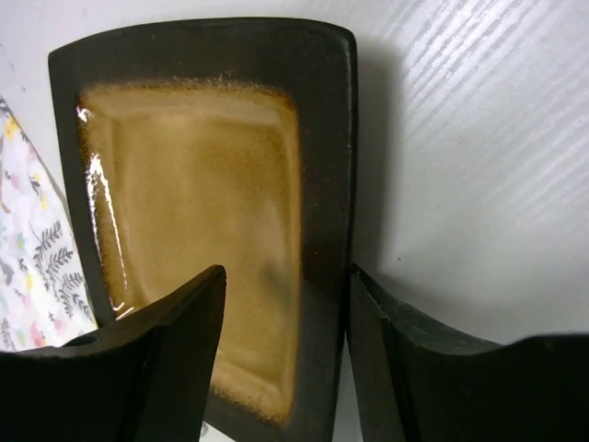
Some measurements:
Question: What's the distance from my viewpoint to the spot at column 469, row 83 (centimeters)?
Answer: 11.2 cm

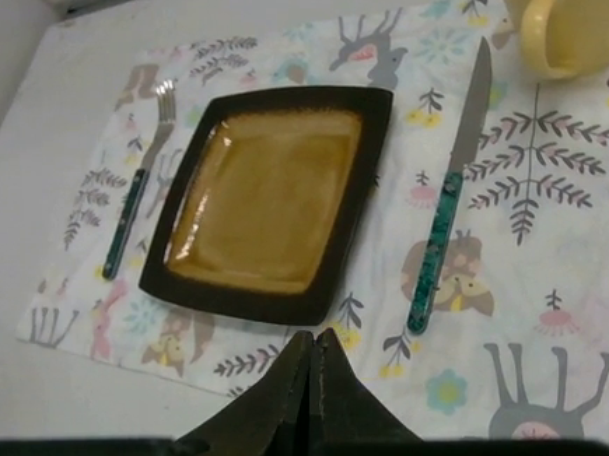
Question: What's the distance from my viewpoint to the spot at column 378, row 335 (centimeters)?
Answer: 36.2 cm

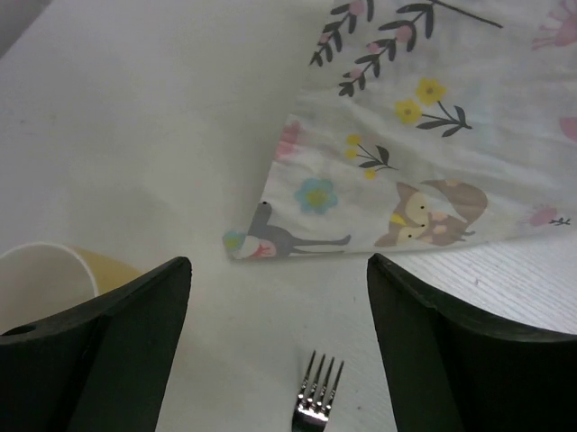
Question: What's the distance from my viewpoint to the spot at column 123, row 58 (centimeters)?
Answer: 33.8 cm

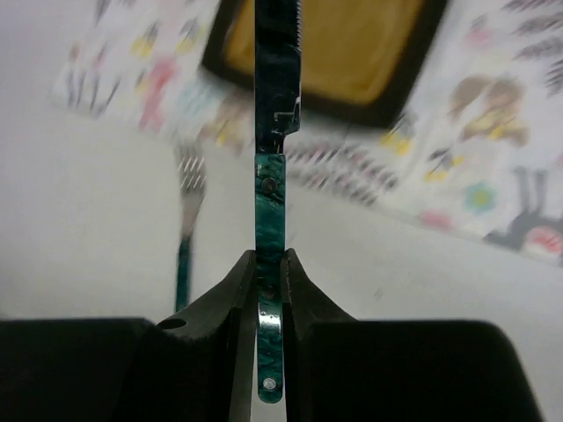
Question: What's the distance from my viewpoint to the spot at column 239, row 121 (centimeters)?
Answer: 34.1 cm

